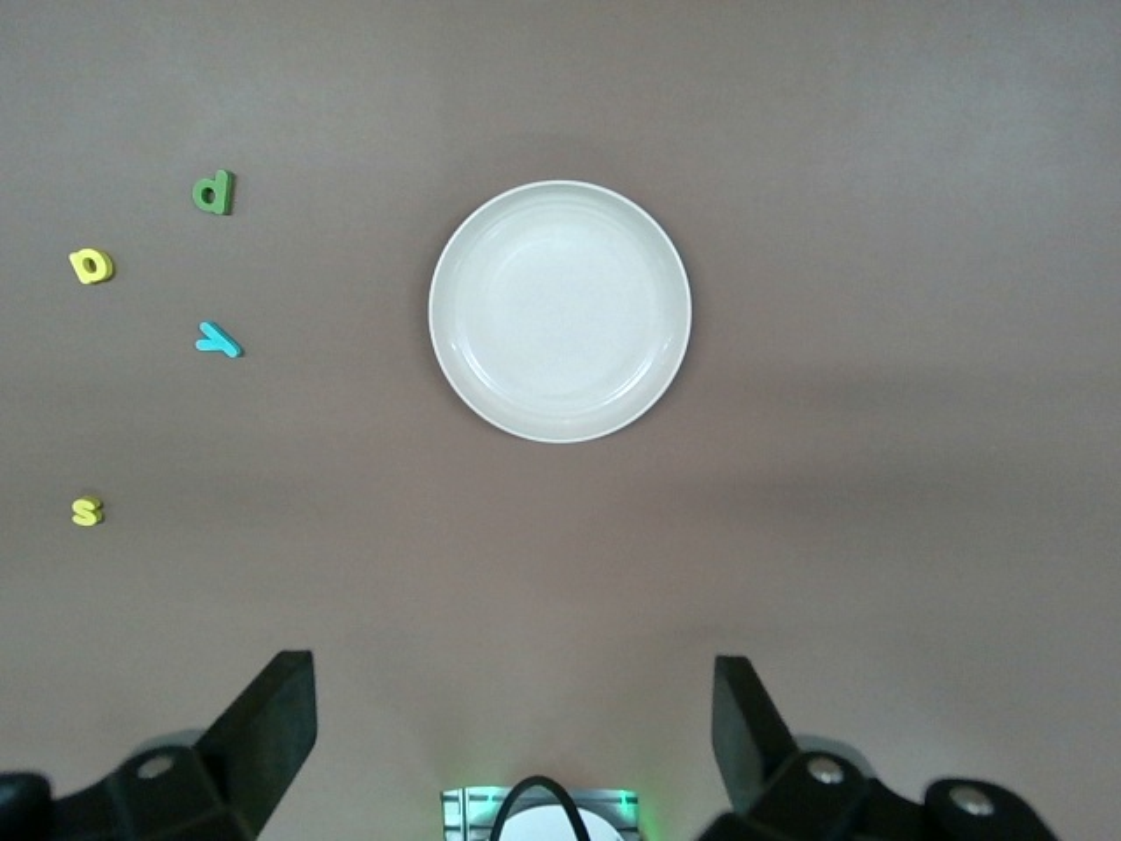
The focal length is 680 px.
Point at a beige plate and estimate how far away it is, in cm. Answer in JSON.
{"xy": [561, 310], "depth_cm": 53.1}
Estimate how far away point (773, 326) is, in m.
0.538
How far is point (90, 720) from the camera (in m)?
0.651
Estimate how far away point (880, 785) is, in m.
0.107
